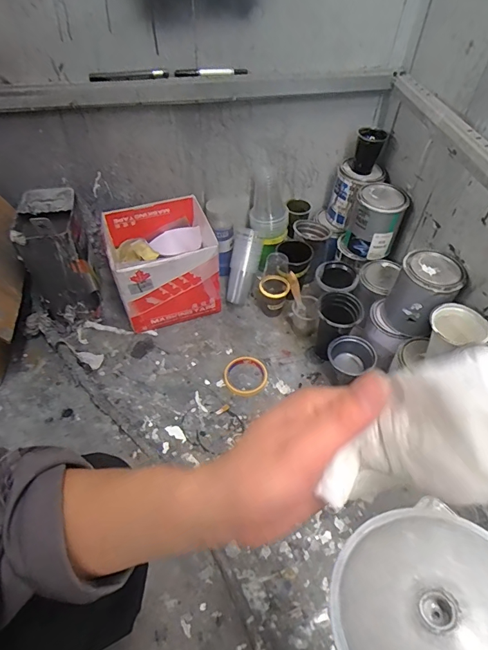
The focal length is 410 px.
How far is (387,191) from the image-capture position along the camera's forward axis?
873 millimetres

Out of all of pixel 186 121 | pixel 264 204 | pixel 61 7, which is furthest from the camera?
pixel 264 204

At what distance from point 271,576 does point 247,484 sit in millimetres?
542

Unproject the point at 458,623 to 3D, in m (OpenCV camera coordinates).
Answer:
(0.095, 0.132, 0.180)

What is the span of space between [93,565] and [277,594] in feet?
1.512

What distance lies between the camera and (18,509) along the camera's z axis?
29.3cm

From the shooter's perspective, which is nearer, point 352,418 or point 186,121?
point 352,418

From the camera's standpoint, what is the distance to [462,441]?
0.608 ft

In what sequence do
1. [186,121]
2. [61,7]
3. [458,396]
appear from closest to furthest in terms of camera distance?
[458,396], [61,7], [186,121]

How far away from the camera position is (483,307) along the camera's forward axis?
2.287ft

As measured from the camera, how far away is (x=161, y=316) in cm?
95.1

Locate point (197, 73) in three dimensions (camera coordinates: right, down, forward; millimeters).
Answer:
(-87, -475, 769)

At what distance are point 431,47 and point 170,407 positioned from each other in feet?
2.806

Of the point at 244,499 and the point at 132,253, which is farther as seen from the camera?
the point at 132,253

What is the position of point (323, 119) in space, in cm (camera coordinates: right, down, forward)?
(17.2, -44.6, 88.2)

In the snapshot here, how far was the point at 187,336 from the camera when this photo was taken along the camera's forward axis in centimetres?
96.3

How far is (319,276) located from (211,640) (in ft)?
2.348

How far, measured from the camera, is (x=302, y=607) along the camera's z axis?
628mm

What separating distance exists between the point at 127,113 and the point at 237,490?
79.2 cm

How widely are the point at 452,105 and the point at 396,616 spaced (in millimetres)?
808

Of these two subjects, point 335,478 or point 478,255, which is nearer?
point 335,478

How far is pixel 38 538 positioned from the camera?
291 mm

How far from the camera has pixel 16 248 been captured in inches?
31.49
